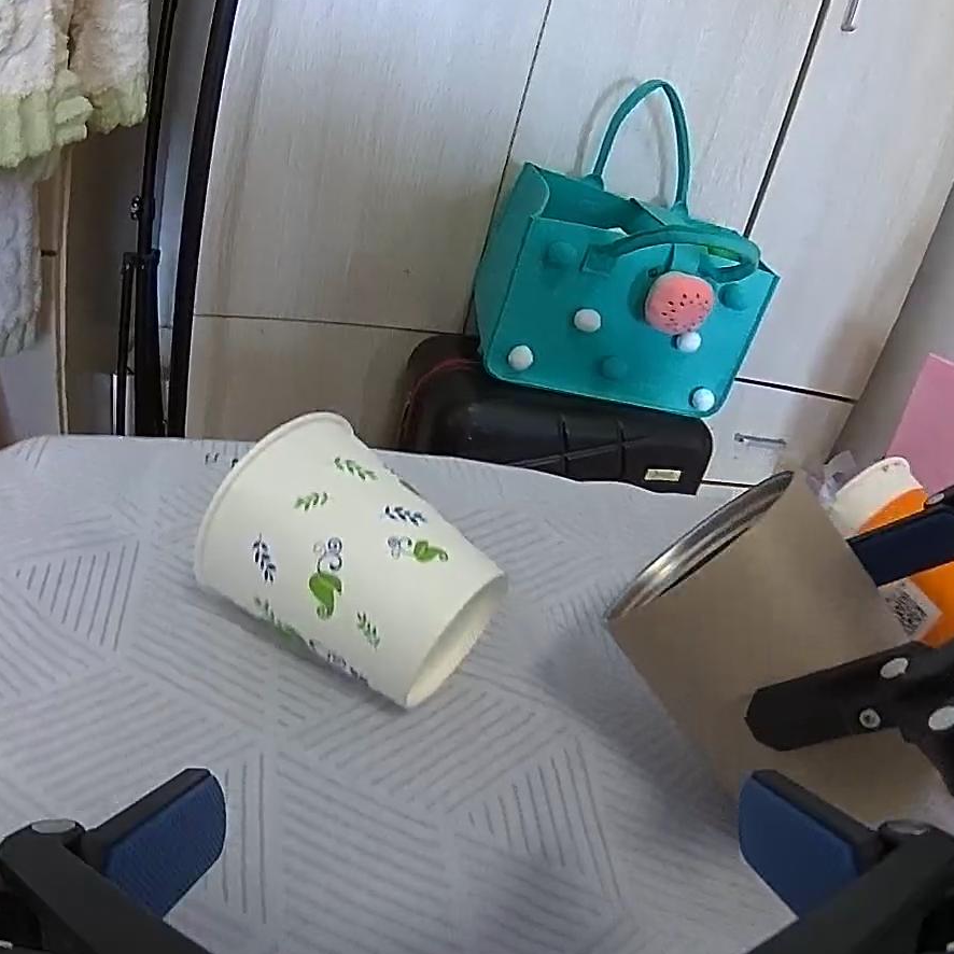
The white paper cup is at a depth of 22.7 centimeters.
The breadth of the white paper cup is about 5.7 centimeters.
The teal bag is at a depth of 75.9 centimeters.
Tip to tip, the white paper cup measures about 9.6 centimeters.
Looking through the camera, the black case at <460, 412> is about 81.8 centimeters away.
